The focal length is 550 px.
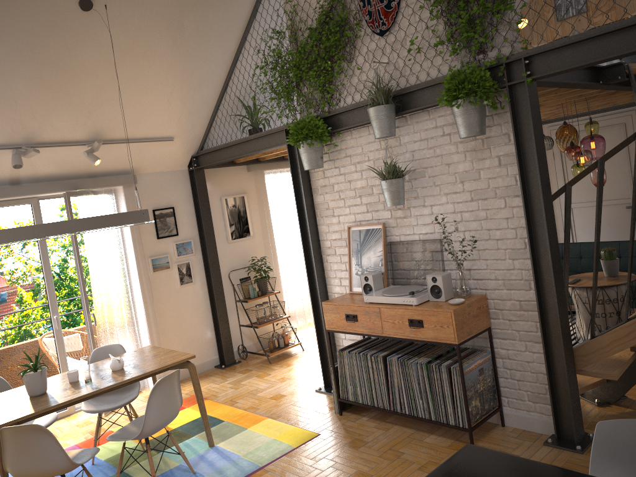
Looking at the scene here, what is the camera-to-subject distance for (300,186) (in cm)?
516

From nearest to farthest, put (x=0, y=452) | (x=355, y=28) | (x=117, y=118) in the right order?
(x=0, y=452) → (x=355, y=28) → (x=117, y=118)

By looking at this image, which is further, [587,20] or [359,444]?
[587,20]

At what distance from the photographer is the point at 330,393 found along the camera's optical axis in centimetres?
507

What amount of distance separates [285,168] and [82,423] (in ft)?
12.7

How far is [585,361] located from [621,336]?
0.30 meters

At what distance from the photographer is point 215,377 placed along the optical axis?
20.1 feet

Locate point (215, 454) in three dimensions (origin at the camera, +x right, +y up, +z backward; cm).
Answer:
(-77, -181, -416)

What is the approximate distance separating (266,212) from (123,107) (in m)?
2.47

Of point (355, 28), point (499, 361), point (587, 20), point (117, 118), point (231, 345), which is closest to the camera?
point (499, 361)

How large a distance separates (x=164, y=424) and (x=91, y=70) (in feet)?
9.96

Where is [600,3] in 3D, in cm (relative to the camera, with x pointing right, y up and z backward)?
(380, 285, -741)

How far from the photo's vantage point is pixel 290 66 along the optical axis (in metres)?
4.94

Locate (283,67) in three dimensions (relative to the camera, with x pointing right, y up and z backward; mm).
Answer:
(-318, 1363, -5077)

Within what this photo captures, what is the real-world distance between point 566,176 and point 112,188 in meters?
6.24

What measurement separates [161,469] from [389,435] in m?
1.70

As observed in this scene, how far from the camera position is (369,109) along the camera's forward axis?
13.5 ft

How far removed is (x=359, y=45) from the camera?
4469 mm

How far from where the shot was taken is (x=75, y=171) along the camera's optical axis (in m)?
5.54

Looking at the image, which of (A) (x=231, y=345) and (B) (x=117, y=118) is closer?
(B) (x=117, y=118)

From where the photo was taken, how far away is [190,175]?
21.3 feet

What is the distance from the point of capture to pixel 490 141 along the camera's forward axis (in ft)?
12.3

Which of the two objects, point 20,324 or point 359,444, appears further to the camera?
point 20,324
